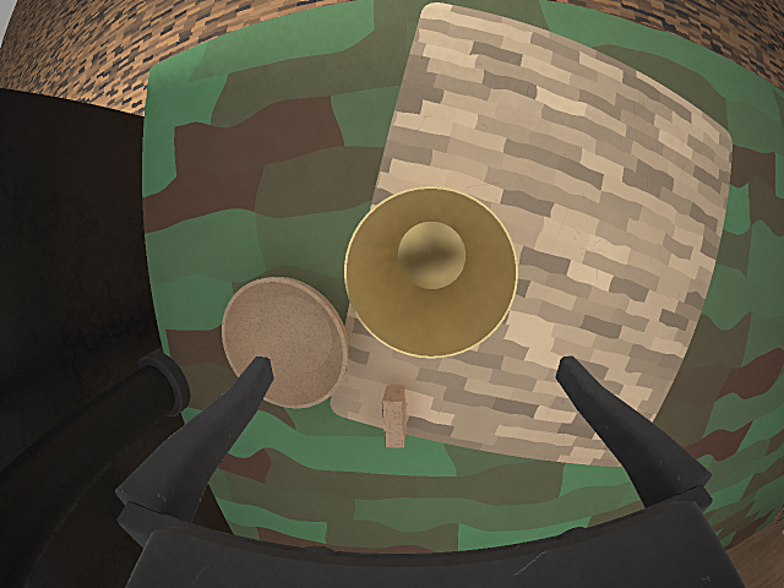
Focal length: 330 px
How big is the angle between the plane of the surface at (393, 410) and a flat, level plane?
0 degrees
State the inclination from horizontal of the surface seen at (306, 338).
0 degrees
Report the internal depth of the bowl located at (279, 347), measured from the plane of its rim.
0.032 m
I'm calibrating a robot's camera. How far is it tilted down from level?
75 degrees
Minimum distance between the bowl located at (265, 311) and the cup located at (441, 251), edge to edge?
0.050 m
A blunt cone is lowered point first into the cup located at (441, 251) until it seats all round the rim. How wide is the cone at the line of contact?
0.097 m
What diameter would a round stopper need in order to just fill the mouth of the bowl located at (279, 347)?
0.120 m
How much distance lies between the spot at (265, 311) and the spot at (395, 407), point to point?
0.156 m
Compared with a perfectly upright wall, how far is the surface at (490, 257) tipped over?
10 degrees
